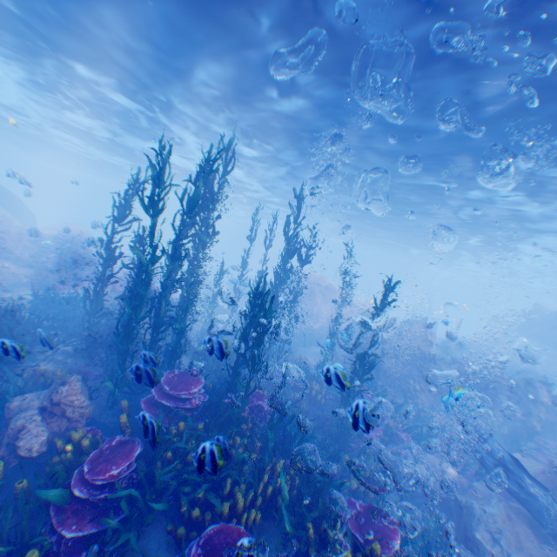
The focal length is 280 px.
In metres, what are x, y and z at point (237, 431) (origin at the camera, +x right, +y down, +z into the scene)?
(-1.04, 3.85, 7.02)

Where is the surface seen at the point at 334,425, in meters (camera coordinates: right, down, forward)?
(2.10, 5.50, 10.44)

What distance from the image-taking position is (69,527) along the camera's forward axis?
4.48 m

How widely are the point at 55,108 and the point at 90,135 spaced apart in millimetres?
5199

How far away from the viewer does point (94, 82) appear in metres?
15.8

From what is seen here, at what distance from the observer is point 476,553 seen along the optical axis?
6.88m

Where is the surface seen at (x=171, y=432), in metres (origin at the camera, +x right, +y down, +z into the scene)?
(-2.41, 3.49, 6.29)

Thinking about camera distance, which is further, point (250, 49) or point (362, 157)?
point (362, 157)

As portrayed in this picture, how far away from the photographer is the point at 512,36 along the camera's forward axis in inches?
278

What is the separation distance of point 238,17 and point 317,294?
18.9m

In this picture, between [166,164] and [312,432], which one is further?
[312,432]

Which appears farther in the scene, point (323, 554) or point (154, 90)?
point (154, 90)

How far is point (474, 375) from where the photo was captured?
14.8 metres

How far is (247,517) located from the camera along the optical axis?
5.04 metres

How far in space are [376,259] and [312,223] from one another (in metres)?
34.6

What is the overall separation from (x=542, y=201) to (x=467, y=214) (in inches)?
207

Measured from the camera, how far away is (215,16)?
29.4 feet

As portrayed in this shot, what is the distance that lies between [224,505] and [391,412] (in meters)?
10.3

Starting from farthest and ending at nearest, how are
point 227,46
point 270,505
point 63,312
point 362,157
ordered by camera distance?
point 362,157 → point 63,312 → point 227,46 → point 270,505

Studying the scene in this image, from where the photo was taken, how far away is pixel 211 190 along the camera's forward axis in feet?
30.6

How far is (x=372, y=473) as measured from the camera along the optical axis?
816 centimetres

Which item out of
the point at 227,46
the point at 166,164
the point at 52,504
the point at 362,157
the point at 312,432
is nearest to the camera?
the point at 52,504

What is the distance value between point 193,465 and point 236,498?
1.19m
